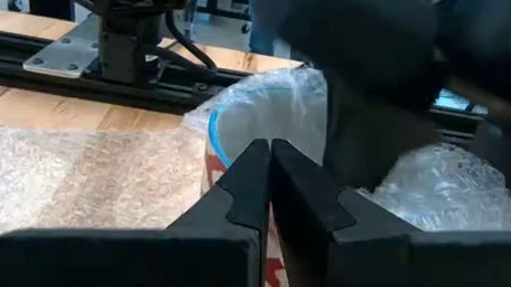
[request] Fingertips to the bubble wrap seen at column 263, row 83, what's the distance? (in millimeters) Reply in plain English.
[reply] The distance from the fingertips to the bubble wrap seen at column 263, row 83 is 54 mm.
[request] If the gripper were to line up with the bunched wrap seen at column 294, row 82, would it shift left or right? Reply in plain English.
[reply] To grasp the bunched wrap seen at column 294, row 82, the jaws have to slide right.
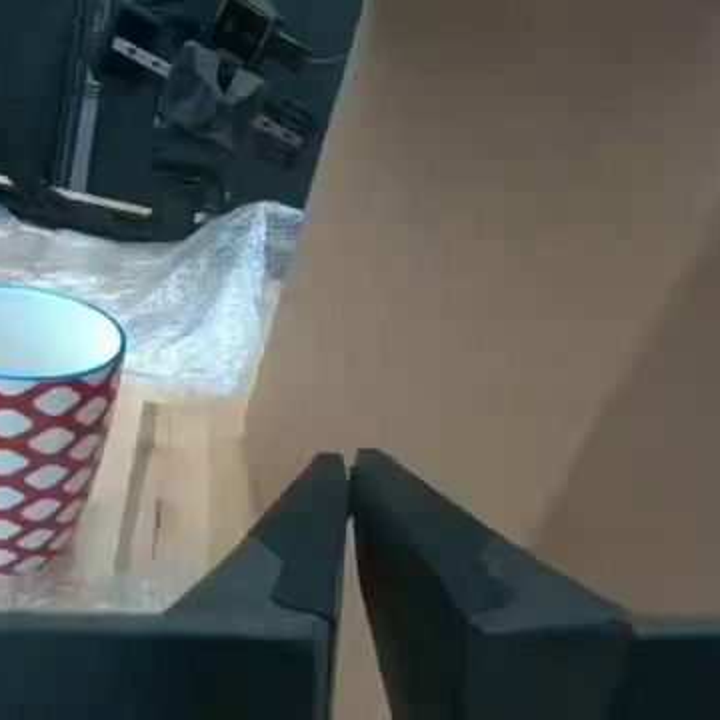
[request] Fingertips to the red-and-white lattice mug seen at column 11, row 433, what's the distance? (in millimeters) Reply in plain English.
[reply] The distance from the fingertips to the red-and-white lattice mug seen at column 11, row 433 is 160 mm.
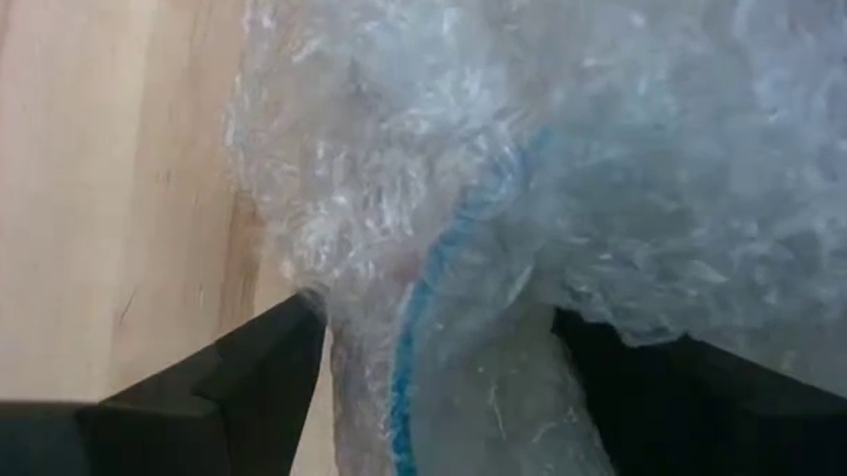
[request] Fingertips to the bubble wrap seen at column 563, row 164, what's the distance? (in millimeters) Reply in plain English.
[reply] The distance from the fingertips to the bubble wrap seen at column 563, row 164 is 42 mm.
